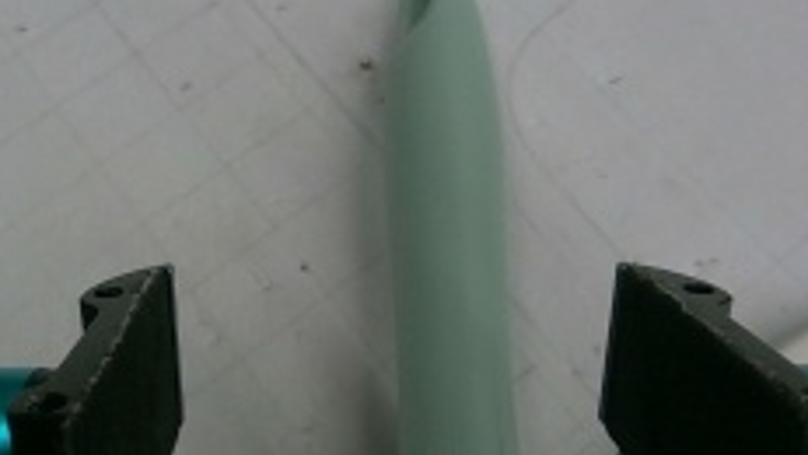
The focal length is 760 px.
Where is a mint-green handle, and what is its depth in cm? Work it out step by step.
Pixel: (445, 176)
Endpoints: (393, 236), (501, 231)
Span in the image = sqrt((501 - 393)^2 + (236 - 231)^2) = 108 px
True span ≈ 2.2 cm
Distance from the camera = focal length * true span / span in the image = 760 * 2.2 / 108 = 15.5 cm
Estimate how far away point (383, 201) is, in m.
0.172
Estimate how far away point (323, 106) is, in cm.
18.0
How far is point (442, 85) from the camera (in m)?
0.163
